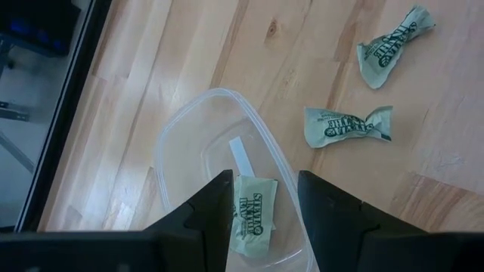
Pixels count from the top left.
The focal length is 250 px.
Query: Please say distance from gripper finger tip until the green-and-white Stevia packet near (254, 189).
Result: Approximately 8.4 cm.
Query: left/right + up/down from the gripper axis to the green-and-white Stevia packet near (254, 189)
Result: 0.2 cm left, then 4.7 cm down.
